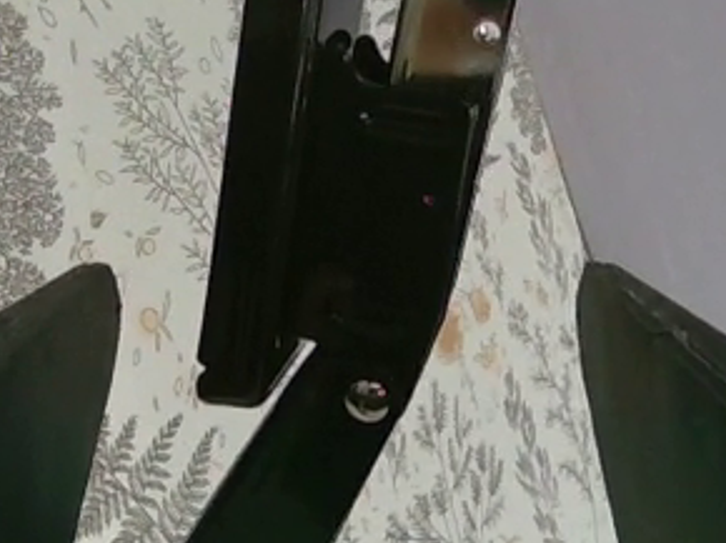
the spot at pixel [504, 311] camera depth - 55.3 cm
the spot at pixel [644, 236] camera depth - 66.2 cm
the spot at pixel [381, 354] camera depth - 13.2 cm
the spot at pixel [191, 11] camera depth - 39.0 cm
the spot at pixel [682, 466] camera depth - 10.6 cm
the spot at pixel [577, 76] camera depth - 64.8 cm
